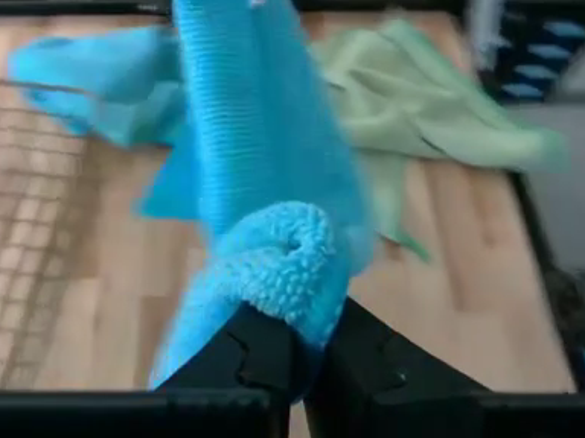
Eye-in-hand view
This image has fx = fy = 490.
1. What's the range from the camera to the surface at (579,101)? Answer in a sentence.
The distance between the lens and the surface at (579,101) is 180.9 centimetres.
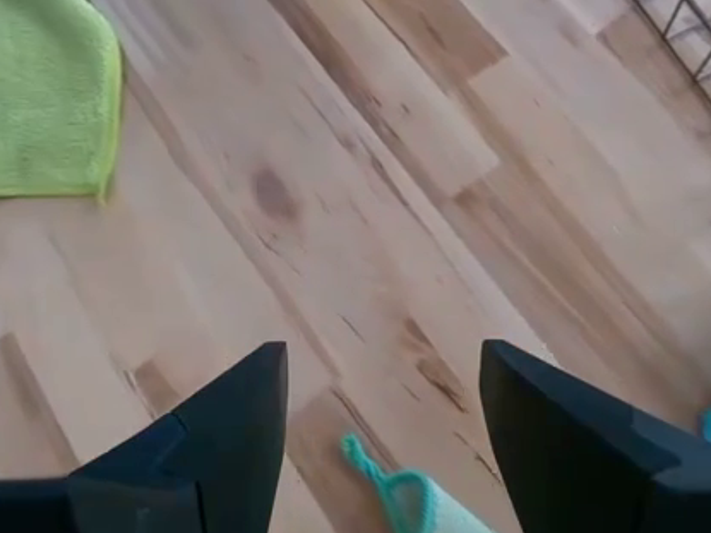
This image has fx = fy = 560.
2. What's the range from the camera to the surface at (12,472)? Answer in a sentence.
The distance between the lens and the surface at (12,472) is 26.8 centimetres.
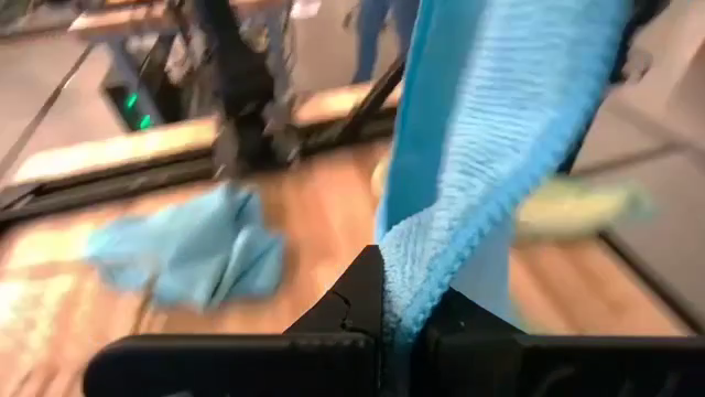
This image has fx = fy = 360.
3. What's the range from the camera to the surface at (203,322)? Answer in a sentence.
The distance between the lens and the surface at (203,322) is 37.1 centimetres.
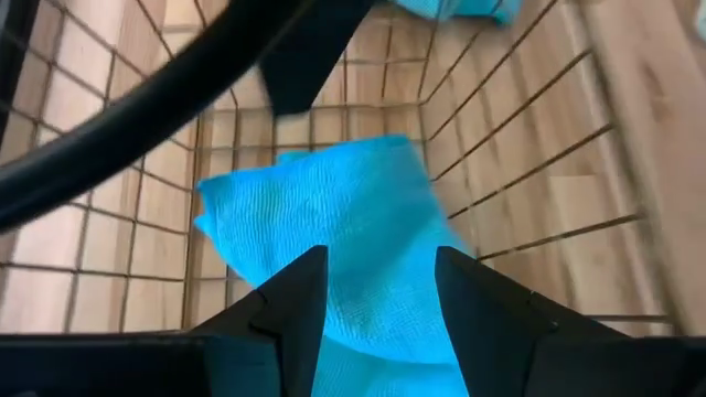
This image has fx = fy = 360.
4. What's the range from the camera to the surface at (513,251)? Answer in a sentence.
The distance between the lens and the surface at (513,251) is 22.0 centimetres.
